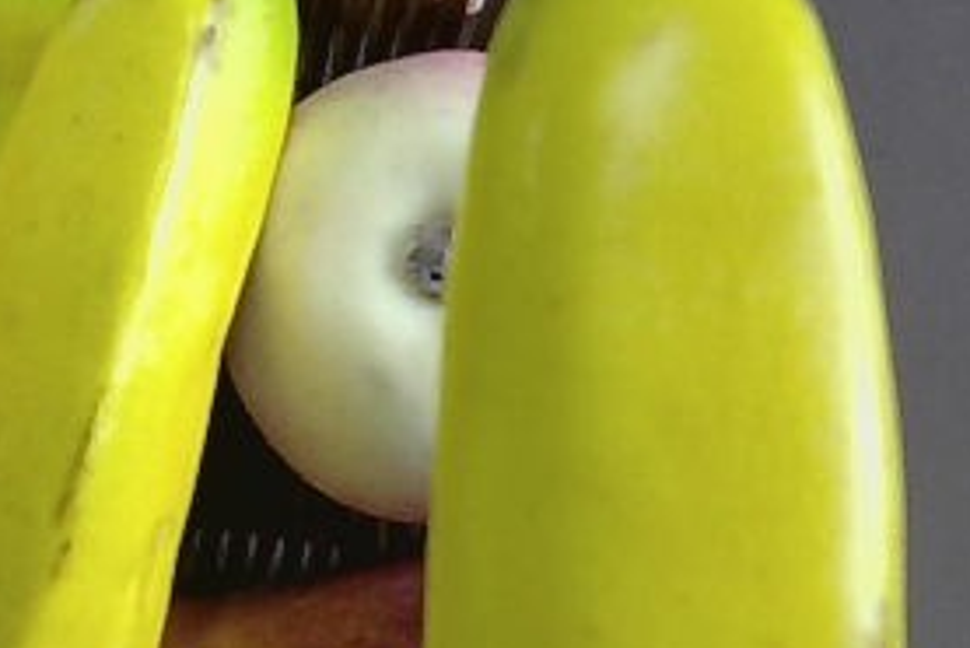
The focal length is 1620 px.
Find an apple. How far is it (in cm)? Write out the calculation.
Location: (334, 338)
Opposite edges: (319, 489), (374, 69)
Span in the image = sqrt((374 - 319)^2 + (489 - 69)^2) = 424 px
Actual span: about 7.1 cm
Distance = focal length * actual span / span in the image = 1620 * 7.1 / 424 = 27.1 cm
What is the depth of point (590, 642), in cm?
11.7
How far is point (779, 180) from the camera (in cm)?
11.8
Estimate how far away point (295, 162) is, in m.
0.26
